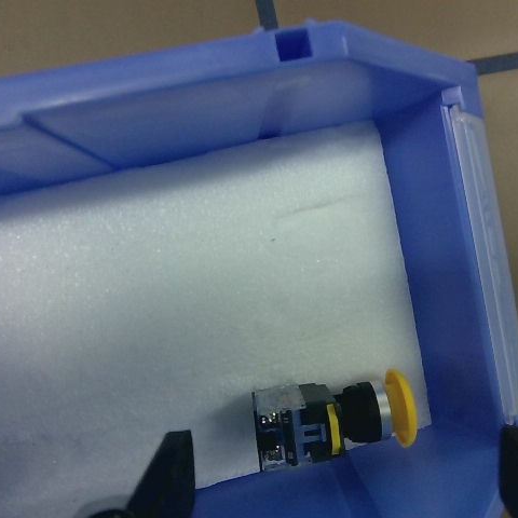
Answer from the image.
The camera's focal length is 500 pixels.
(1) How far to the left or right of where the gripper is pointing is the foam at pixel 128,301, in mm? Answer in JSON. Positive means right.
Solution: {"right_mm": -100}
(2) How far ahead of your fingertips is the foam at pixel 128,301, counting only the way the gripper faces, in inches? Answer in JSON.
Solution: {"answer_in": 3.6}
